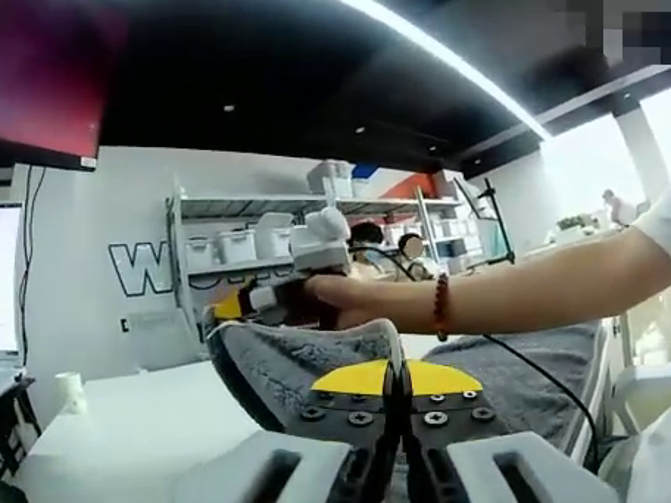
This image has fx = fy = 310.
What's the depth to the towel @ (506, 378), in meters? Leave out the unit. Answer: 0.336
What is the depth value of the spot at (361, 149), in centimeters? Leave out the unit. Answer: 398.9
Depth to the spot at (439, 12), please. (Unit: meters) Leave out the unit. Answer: 1.955
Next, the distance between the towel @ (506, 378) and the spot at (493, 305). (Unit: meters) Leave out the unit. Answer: 0.167
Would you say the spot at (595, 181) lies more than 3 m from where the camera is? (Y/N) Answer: Y
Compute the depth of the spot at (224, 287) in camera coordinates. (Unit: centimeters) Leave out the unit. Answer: 283.8
